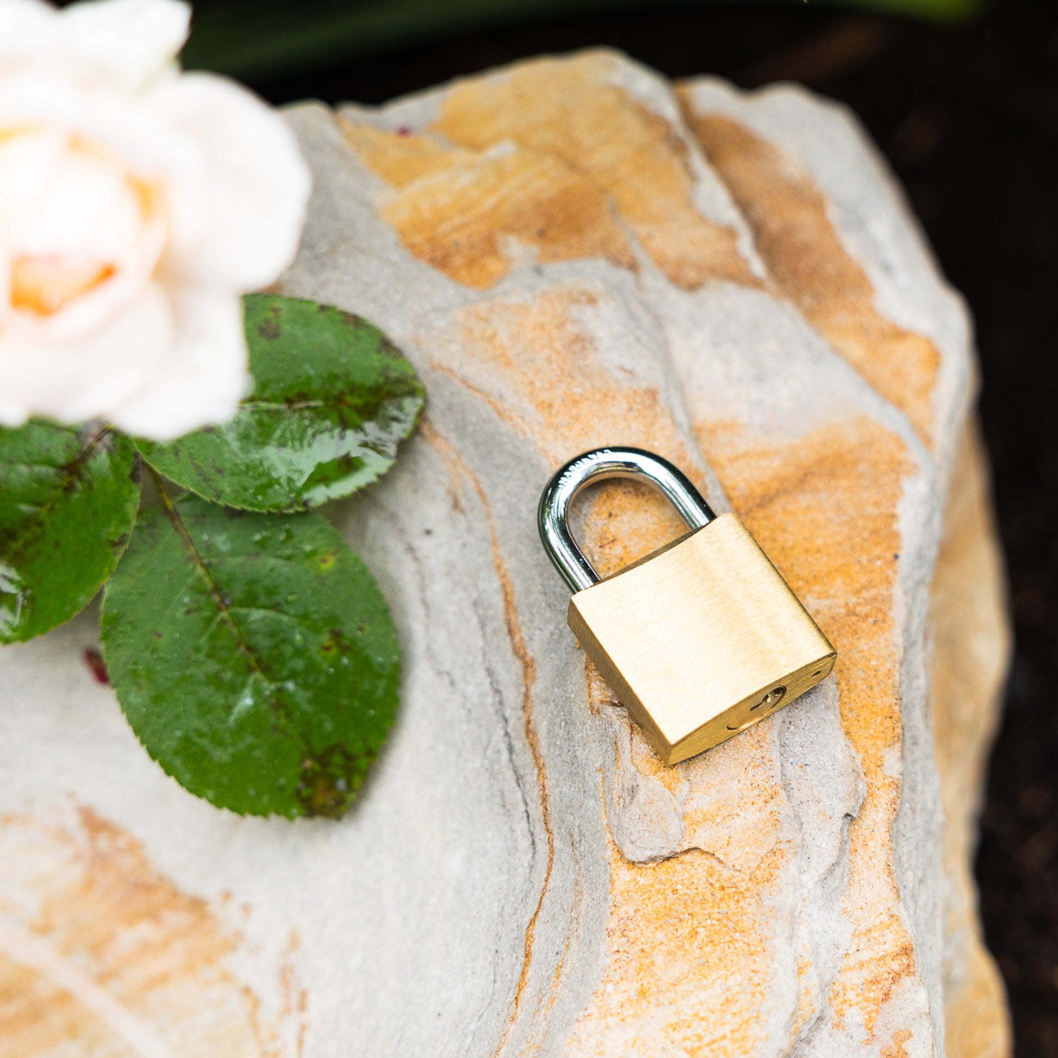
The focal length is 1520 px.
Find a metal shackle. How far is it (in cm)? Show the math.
Pixel: (593, 473)
Endpoints: (541, 532), (680, 471)
Size in the image = sqrt((680 - 541)**2 + (532 - 471)**2) = 152 px
Physical size ~ 2.9 cm
Depth = focal length * physical size / size in the image = 1520 * 2.9 / 152 = 29.0 cm
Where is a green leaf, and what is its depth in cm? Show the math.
Pixel: (252, 657)
Endpoints: (160, 483), (347, 806)
Size in the image = sqrt((347 - 160)**2 + (806 - 483)**2) = 373 px
Physical size ~ 7.2 cm
Depth = focal length * physical size / size in the image = 1520 * 7.2 / 373 = 29.3 cm
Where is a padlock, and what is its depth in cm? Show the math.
Pixel: (685, 615)
Endpoints: (564, 467), (767, 714)
Size in the image = sqrt((767 - 564)**2 + (714 - 467)**2) = 320 px
Physical size ~ 5.8 cm
Depth = focal length * physical size / size in the image = 1520 * 5.8 / 320 = 27.6 cm
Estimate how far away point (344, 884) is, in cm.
31.0
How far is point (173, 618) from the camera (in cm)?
29.1
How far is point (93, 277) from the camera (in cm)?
21.6
